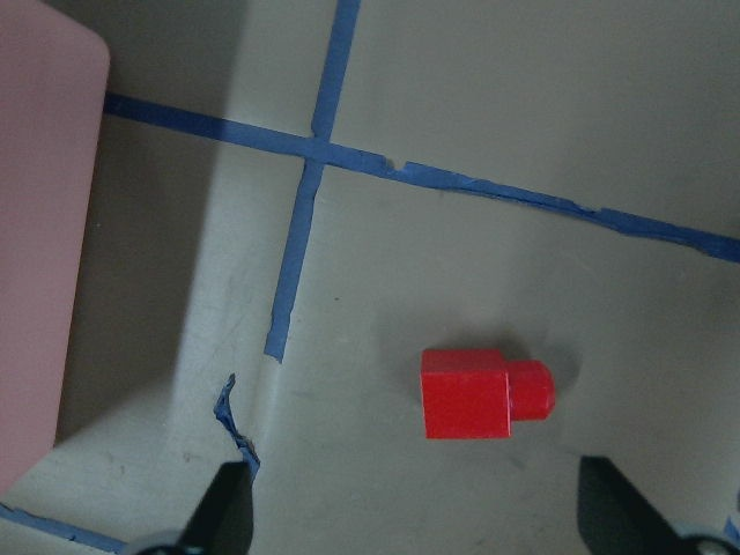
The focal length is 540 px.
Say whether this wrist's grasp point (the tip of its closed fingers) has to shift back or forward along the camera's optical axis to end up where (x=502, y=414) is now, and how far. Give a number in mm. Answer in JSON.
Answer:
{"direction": "forward", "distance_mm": 69}

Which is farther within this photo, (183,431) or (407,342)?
(183,431)

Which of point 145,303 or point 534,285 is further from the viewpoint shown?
point 145,303

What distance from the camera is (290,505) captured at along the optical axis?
285 mm

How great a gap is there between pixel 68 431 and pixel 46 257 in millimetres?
109

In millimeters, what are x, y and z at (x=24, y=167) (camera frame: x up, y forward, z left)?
(43, 209, 136)

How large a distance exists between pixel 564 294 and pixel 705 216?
6.8 centimetres

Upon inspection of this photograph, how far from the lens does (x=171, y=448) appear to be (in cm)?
28.7

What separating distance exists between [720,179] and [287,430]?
233 mm

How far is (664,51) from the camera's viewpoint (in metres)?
0.225

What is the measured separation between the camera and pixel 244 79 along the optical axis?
248mm

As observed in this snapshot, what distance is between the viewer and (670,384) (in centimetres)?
24.9

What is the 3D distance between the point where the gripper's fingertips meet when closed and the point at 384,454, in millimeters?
117

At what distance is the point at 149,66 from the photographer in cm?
25.2

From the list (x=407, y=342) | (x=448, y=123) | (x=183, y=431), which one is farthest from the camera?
(x=183, y=431)

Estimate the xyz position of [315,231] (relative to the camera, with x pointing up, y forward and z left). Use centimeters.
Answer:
(2.2, 25.6, 2.7)

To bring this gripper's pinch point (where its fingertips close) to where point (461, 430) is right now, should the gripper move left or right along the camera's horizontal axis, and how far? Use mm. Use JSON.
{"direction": "right", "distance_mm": 27}

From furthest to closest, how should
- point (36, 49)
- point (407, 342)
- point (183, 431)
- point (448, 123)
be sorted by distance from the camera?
point (183, 431) → point (407, 342) → point (448, 123) → point (36, 49)

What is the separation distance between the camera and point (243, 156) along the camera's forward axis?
0.834ft

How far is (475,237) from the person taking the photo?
9.75 inches

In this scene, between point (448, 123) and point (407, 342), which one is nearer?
point (448, 123)

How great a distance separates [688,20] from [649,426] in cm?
18.0

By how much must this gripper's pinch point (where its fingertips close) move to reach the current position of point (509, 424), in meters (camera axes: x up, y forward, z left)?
(-0.005, 0.070, -0.047)

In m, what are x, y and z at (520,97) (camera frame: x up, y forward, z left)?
(0.079, 0.235, -0.065)

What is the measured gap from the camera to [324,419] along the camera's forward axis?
0.273 m

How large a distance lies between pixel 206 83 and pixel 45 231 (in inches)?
3.83

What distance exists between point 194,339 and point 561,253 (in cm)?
18.4
